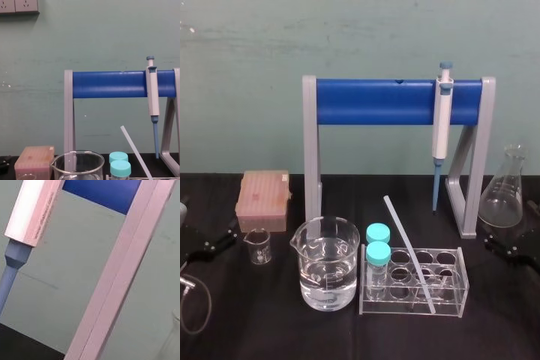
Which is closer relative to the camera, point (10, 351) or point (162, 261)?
point (10, 351)

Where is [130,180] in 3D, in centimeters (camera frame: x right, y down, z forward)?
(2.7, -6.1, 25.6)

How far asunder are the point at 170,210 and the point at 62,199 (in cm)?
19.7

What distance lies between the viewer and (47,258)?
2.305ft

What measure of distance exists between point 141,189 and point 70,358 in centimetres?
12.9

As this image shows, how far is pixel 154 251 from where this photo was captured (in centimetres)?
63.6

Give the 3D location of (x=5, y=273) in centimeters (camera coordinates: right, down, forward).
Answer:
(-6.0, 0.3, 24.8)

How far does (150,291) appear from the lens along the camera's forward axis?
0.65 m

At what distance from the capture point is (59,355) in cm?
43.4

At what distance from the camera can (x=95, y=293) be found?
251mm

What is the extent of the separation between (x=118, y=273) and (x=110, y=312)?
0.091 feet

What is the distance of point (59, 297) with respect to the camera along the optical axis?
0.71m

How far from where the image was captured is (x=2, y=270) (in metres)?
0.74

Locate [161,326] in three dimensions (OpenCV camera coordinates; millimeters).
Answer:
(133, 106, 657)

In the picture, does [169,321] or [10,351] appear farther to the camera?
[169,321]

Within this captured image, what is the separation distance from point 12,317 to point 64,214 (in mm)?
252

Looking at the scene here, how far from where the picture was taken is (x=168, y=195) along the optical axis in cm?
24.7

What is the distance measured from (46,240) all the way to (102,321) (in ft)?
1.52

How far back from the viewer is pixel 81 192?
0.861ft

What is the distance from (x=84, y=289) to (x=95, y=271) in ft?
0.14
